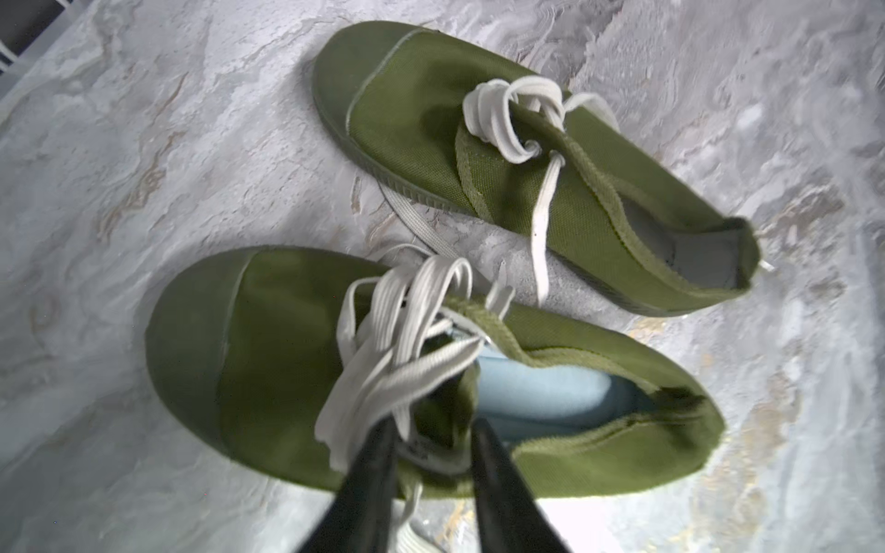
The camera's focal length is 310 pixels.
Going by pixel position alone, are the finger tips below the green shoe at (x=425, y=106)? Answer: Yes.
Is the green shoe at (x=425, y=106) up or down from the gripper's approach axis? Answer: Up.
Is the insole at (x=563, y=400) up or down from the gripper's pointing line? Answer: Down.
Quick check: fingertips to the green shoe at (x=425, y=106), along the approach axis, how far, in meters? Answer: Around 0.126 meters.
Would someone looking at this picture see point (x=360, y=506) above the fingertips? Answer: No.
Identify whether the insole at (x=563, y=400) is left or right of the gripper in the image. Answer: Right.
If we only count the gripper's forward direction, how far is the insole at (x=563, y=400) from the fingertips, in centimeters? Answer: Around 4.6 centimeters.
